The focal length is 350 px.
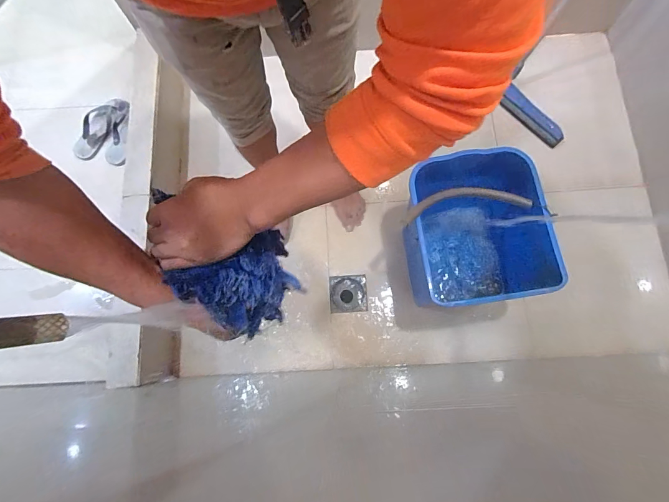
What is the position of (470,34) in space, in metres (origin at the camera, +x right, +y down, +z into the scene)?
(0.087, -0.138, 0.226)

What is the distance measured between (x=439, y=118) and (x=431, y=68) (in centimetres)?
4.1

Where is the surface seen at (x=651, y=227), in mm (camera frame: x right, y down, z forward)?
(936, -71, 1045)

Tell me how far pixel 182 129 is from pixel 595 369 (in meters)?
1.475

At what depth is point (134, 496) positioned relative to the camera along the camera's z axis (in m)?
0.758

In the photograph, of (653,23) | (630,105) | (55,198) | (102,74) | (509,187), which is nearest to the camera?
(55,198)

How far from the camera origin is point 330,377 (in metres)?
1.039

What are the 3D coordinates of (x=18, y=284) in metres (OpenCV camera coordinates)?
(-1.069, 0.113, 1.198)

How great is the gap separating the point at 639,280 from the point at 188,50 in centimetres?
126.8

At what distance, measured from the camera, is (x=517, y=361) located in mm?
1025

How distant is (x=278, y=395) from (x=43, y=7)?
1494mm

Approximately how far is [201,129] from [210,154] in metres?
0.094

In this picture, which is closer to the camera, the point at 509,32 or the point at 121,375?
the point at 509,32

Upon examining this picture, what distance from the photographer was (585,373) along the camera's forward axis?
39.22 inches

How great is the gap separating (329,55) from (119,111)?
0.954 m

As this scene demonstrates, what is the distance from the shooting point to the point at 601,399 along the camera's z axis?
0.958m

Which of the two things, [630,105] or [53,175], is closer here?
[53,175]

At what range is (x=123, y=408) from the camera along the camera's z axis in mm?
863

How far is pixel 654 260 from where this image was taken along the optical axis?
1.041 m

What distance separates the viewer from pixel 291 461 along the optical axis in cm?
94.1

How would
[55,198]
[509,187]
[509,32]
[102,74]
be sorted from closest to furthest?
[509,32]
[55,198]
[509,187]
[102,74]

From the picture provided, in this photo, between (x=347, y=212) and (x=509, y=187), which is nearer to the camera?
(x=509, y=187)

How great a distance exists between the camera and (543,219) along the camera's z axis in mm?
809
